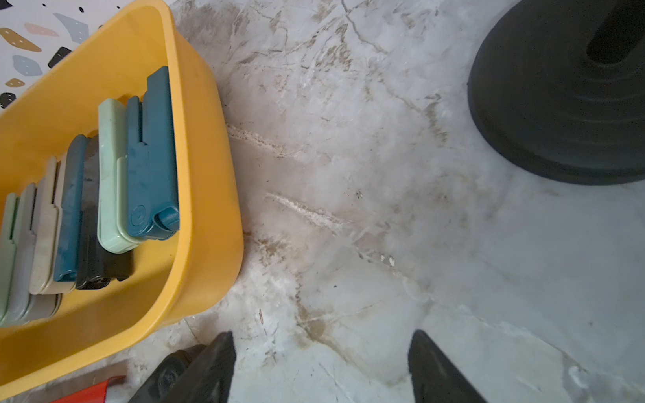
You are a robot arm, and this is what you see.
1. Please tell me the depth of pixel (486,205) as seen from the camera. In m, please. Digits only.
0.153
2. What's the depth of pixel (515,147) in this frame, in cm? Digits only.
14.2
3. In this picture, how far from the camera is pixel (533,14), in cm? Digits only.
15.0
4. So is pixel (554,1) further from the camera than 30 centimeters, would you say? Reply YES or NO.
NO
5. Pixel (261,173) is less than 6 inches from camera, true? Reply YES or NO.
NO
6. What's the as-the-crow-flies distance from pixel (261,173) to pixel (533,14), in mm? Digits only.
201
